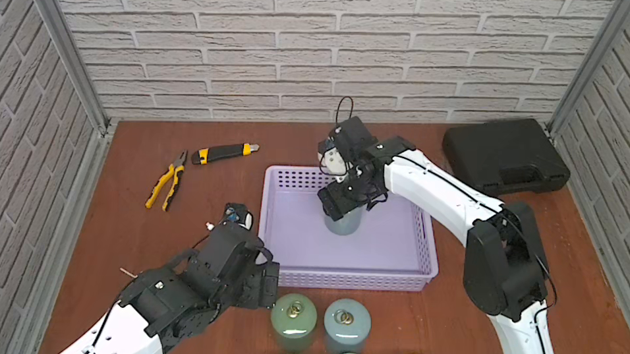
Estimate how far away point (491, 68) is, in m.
1.141
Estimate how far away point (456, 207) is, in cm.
62.1
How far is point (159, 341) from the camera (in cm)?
50.0
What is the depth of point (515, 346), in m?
0.619
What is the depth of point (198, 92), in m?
1.198
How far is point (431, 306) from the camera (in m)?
0.922
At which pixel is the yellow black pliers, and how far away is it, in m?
(172, 172), 1.104 m
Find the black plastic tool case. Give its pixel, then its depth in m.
(515, 155), 1.100 m
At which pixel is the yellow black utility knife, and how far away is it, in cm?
(199, 157), 113.8 cm
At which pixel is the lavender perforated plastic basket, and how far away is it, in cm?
(396, 244), 100.6 cm
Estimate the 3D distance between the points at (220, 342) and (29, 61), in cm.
66.5
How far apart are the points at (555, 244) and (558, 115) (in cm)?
37.6
